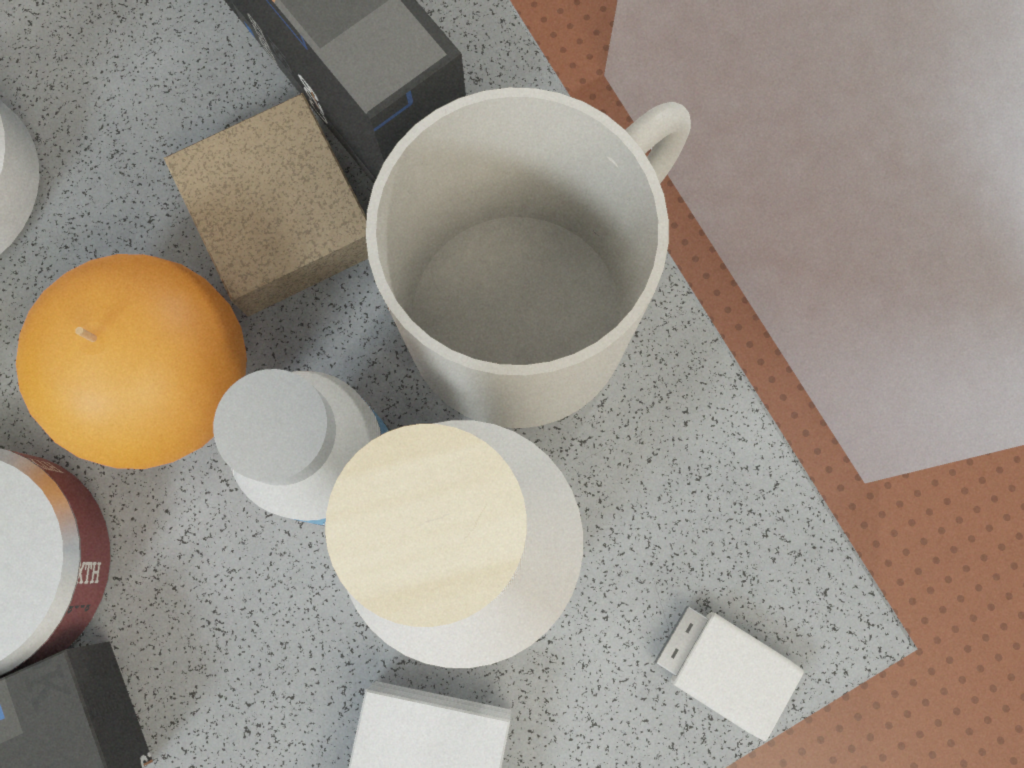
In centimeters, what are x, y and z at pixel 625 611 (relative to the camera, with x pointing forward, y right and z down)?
(36.4, 4.3, 8.7)

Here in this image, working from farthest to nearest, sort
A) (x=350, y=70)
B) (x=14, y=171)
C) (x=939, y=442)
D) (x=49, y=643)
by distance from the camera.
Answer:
(x=939, y=442), (x=14, y=171), (x=49, y=643), (x=350, y=70)

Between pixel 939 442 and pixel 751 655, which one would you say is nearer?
pixel 751 655

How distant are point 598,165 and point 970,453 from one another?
2.061ft

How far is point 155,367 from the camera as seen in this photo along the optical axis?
0.314 meters

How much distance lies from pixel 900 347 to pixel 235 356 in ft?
2.154

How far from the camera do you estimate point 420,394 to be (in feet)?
1.246

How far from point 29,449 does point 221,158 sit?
0.453 feet

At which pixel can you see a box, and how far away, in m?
(271, 205), 0.369 m

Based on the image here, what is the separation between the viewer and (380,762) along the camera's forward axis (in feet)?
1.077

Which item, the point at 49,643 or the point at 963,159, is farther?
the point at 963,159

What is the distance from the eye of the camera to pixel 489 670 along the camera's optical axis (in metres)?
0.360

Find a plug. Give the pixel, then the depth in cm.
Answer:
[729, 671], 34.9 cm

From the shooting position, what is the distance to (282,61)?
385 mm

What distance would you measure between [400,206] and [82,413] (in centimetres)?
12.5

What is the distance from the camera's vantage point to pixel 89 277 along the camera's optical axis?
12.64 inches

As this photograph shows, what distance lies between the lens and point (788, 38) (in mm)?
740

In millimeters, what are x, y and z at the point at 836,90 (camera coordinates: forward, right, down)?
(716, 245, -221)

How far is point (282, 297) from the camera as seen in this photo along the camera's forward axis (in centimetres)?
38.4
